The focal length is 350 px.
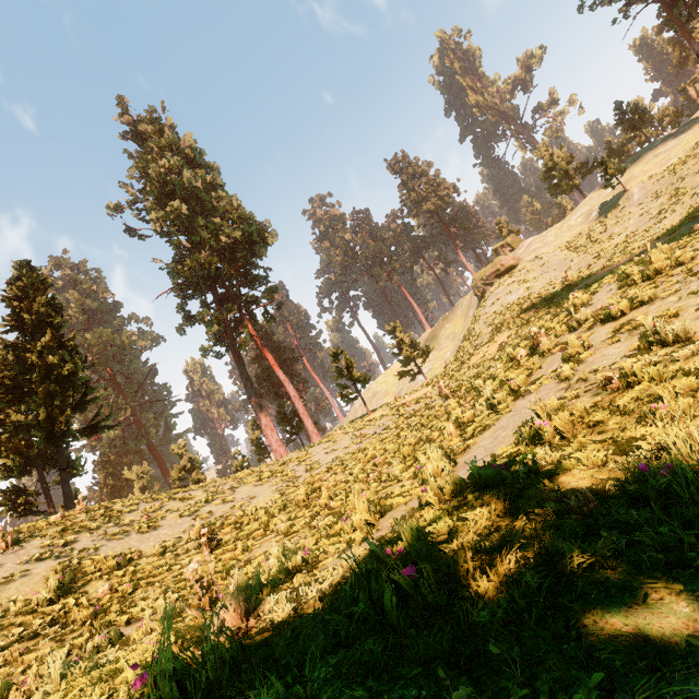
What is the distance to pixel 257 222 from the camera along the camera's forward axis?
120 feet

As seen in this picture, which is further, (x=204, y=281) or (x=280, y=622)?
(x=204, y=281)

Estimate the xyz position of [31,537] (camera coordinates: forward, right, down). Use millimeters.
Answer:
(11367, -10355, 6128)

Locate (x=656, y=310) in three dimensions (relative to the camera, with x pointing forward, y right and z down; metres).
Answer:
(6.83, 6.01, -0.76)

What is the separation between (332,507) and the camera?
32.2 ft

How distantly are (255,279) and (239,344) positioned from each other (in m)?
8.59

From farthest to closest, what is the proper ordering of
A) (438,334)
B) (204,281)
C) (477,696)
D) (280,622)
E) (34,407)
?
(438,334), (204,281), (34,407), (280,622), (477,696)

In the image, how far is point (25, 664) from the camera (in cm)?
634

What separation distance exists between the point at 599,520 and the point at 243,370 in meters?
33.8

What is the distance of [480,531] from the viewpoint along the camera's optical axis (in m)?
2.86

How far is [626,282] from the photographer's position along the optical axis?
30.8ft

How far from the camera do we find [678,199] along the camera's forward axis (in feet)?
73.0

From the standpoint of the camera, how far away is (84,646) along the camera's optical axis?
6.14 m

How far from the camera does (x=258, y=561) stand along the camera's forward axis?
7805 millimetres

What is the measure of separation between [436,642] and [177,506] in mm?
15068

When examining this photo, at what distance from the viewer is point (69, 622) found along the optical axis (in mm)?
7605

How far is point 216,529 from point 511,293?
28.3 m

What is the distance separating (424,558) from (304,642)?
40.8 inches

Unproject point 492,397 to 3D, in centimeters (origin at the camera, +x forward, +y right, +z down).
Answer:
(828, 338, 113)

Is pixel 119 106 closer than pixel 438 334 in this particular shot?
Yes

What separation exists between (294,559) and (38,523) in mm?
14034

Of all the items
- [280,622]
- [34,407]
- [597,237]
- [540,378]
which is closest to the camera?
[280,622]

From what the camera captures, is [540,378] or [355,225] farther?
[355,225]
